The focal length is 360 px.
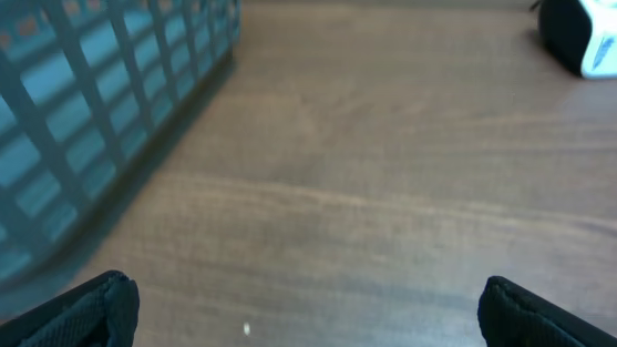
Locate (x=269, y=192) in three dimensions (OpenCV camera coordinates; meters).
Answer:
(-0.029, 0.014, 0.271)

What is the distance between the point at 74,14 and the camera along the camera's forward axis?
6.66 inches

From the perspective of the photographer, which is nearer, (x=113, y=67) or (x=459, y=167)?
(x=113, y=67)

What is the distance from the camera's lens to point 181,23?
0.260 metres

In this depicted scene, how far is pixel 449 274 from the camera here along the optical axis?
21.9cm

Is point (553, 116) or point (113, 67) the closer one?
point (113, 67)

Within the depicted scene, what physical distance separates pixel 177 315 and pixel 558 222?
252 millimetres

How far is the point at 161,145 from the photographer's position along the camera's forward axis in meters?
0.287

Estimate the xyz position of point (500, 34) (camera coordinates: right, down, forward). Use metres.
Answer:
(0.241, -0.175, 0.448)

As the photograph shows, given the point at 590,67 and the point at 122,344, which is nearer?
the point at 122,344

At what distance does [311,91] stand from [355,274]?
0.682ft

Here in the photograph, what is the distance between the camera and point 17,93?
0.151 metres

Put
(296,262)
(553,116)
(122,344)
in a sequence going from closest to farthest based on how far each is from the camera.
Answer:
(122,344) < (296,262) < (553,116)

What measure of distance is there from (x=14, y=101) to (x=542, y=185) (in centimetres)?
32.5

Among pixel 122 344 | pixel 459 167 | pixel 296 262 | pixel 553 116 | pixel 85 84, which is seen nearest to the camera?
pixel 122 344

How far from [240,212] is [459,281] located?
0.149m

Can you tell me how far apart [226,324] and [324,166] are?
0.137 m

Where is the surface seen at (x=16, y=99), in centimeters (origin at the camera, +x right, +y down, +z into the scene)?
(-12.5, -3.2, 15.1)

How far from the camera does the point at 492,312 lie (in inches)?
3.56

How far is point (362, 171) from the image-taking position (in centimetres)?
28.4

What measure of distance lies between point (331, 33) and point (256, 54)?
0.107m

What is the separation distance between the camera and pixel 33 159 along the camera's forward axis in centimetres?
16.6

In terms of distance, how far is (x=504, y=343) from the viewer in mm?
85
